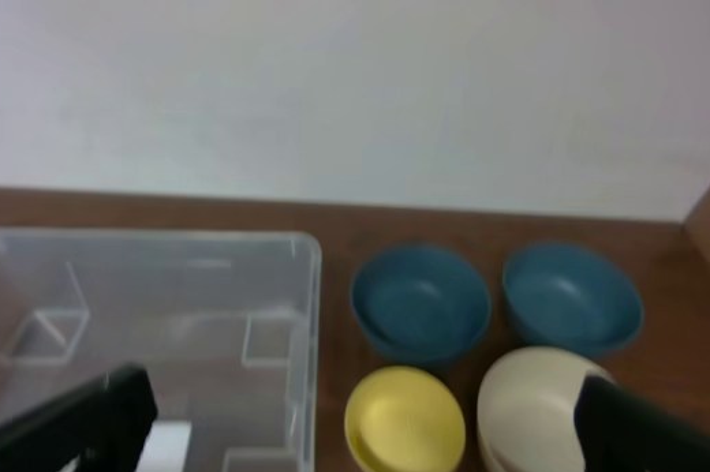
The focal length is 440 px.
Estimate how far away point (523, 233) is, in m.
0.71
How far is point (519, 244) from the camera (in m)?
0.70
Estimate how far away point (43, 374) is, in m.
0.51
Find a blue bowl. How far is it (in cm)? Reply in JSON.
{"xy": [575, 307], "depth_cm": 61.0}
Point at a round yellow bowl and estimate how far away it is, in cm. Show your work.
Position in the image: (403, 418)
Edges: (344, 428), (464, 428)
Size in pixels = 464 - 344 = 120 px
Actual size ≈ 12.1 cm
Depth = focal length × actual size / size in pixels = 440 × 12.1 / 120 = 44.4 cm
